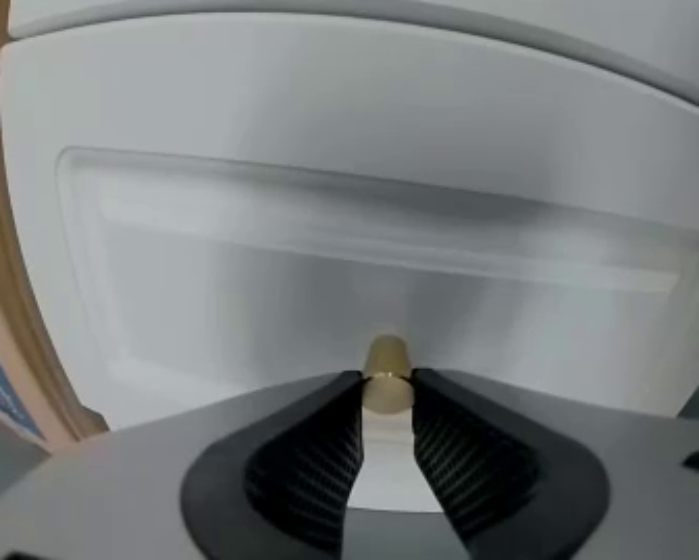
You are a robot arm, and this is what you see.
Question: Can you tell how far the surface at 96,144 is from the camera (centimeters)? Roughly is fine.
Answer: About 10 centimetres from the camera.

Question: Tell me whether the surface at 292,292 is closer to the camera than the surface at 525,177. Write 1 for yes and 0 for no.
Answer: 0

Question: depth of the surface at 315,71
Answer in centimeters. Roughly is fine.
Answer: It's roughly 8 centimetres from the lens.

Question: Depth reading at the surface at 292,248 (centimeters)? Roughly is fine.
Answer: The surface at 292,248 sits about 11 centimetres away.

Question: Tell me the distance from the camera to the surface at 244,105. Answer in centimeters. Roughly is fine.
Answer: 8 centimetres.

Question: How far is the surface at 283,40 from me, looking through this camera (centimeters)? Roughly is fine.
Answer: Around 7 centimetres.

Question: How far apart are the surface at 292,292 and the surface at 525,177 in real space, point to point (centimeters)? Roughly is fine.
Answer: Best guess: 9 centimetres.

